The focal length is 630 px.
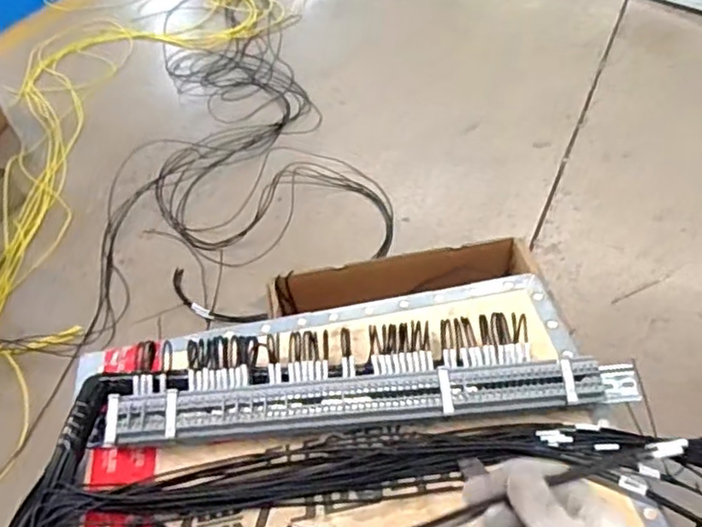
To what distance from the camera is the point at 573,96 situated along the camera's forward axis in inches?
70.00

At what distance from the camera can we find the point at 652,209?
1.43 meters

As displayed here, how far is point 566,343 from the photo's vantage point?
0.66 meters

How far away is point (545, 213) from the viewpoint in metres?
1.41

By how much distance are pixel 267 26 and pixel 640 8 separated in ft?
4.18

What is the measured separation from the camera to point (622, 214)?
1409 millimetres

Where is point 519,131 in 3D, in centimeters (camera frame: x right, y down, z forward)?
(44.3, -34.8, 166.5)

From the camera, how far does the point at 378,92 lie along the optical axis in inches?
72.83

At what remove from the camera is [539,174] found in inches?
59.46

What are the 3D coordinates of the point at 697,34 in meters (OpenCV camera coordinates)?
(1.074, -0.710, 1.964)

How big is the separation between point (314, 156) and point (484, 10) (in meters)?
1.06

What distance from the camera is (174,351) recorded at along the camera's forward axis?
63.8cm

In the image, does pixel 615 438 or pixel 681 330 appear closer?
pixel 615 438

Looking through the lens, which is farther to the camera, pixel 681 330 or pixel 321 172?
pixel 321 172

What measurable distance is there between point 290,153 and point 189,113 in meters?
0.45

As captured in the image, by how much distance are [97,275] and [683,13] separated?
6.532 ft

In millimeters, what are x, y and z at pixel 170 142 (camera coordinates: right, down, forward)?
(-486, -326, 1705)

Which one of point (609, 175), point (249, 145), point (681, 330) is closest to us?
point (681, 330)

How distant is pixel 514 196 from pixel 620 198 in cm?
24.0

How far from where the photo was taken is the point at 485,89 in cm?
184.0

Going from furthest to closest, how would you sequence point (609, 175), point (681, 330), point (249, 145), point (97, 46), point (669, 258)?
point (97, 46), point (249, 145), point (609, 175), point (669, 258), point (681, 330)

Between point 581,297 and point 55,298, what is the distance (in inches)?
42.20
